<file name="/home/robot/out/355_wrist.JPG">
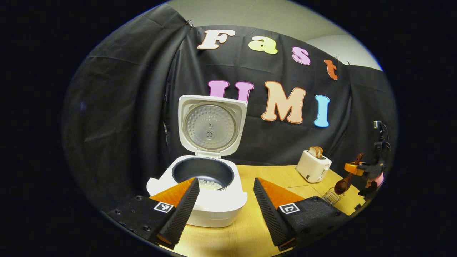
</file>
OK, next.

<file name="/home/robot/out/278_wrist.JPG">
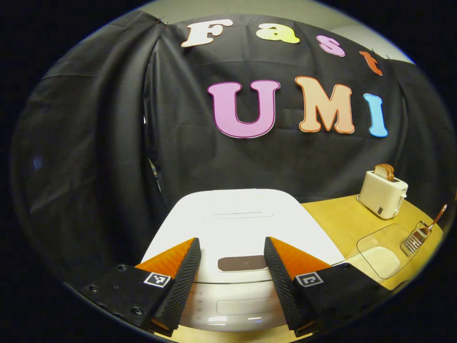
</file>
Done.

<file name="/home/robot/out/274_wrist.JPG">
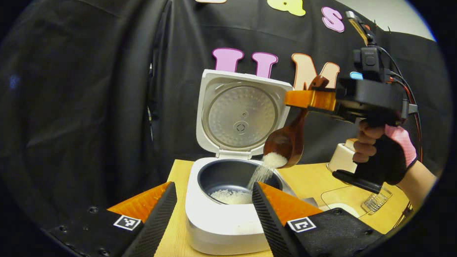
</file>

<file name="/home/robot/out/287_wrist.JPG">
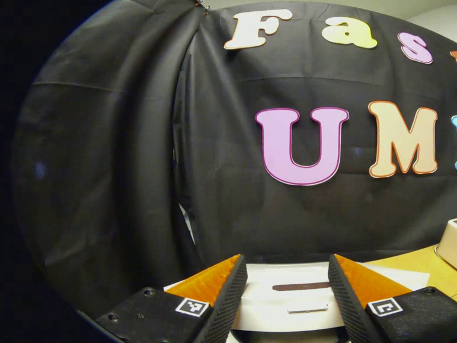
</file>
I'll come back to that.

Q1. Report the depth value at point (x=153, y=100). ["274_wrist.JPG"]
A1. 63.6 cm

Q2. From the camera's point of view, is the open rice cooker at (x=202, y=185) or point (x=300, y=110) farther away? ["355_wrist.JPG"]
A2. point (x=300, y=110)

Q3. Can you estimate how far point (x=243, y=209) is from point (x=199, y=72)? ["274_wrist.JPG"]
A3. 64.3 cm

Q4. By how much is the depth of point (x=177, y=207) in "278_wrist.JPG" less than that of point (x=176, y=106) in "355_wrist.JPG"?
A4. 40.6 cm

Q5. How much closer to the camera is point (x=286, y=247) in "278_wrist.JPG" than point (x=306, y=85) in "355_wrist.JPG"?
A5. 52.4 cm

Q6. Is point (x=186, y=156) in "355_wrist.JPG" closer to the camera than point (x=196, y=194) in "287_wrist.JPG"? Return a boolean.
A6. true

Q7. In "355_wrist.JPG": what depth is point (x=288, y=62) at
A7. 60.9 cm

